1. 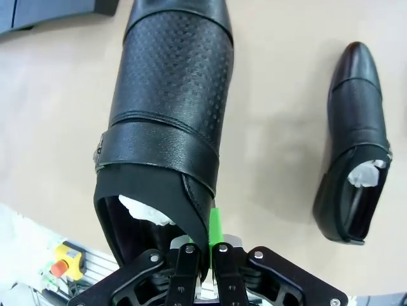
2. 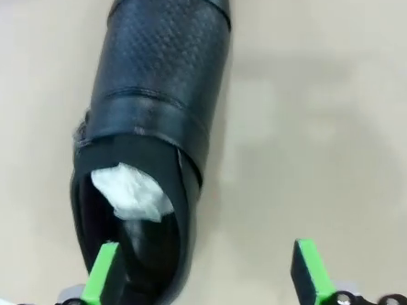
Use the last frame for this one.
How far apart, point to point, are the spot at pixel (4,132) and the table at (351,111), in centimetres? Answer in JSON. {"value_cm": 29.9}
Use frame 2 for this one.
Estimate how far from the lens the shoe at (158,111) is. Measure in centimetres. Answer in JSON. {"value_cm": 16.8}
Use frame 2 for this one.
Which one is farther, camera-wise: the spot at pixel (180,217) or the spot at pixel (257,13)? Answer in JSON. {"value": "spot at pixel (257,13)"}
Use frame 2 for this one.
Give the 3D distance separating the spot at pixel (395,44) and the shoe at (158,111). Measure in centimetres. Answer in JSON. {"value_cm": 17.9}
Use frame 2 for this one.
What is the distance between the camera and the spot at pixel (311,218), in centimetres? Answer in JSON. {"value_cm": 24.3}
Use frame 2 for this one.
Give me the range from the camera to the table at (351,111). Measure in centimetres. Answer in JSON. {"value_cm": 22.4}
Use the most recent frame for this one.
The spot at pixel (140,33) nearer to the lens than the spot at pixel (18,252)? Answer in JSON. {"value": true}
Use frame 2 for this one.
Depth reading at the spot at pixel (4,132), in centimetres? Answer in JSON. {"value_cm": 27.4}
